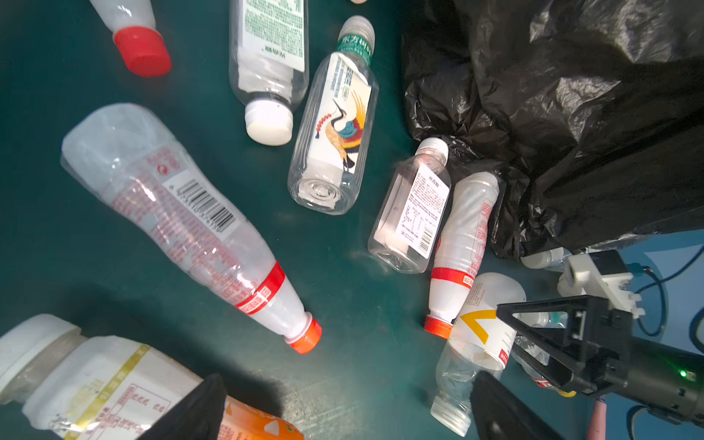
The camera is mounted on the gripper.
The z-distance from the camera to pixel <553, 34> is 17 cm.
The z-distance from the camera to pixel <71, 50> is 17 cm.
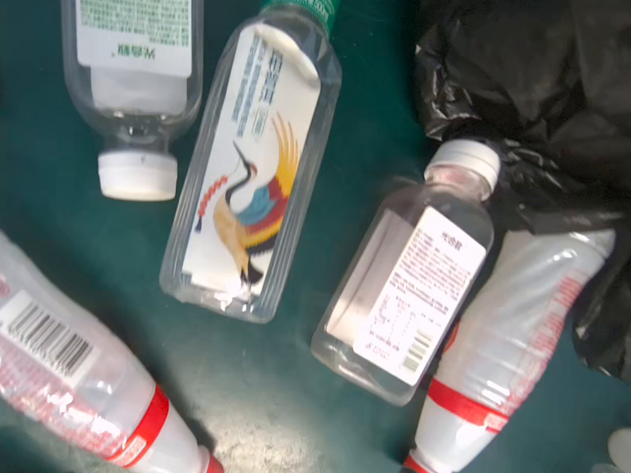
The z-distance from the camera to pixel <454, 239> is 24 cm.
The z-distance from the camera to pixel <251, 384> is 23 cm.
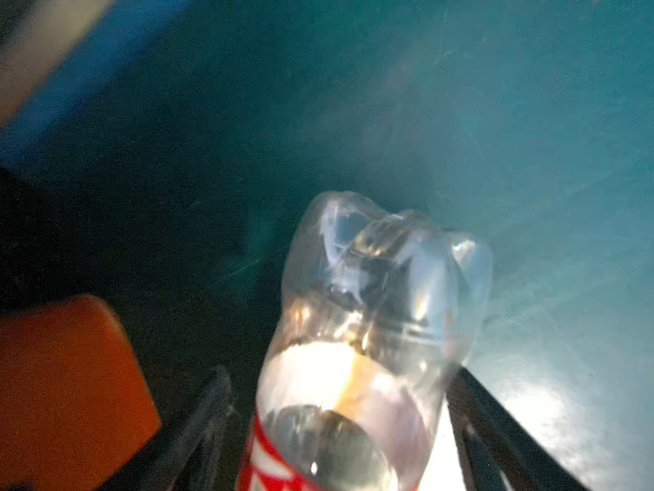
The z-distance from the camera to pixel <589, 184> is 10 cm.
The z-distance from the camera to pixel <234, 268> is 15 cm.
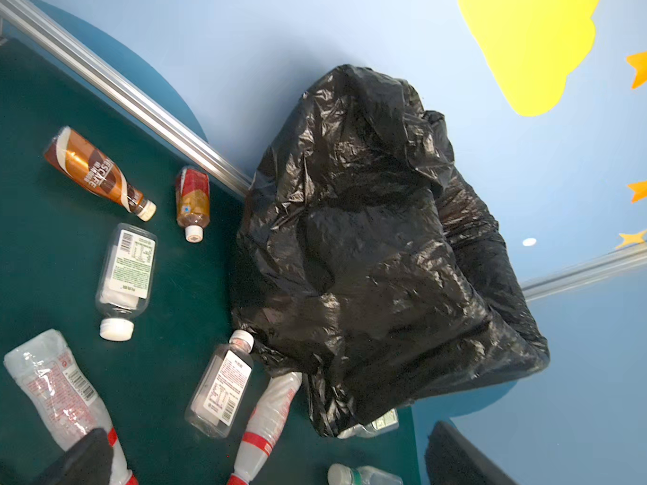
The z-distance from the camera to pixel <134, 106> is 50 cm.
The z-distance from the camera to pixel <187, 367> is 46 cm.
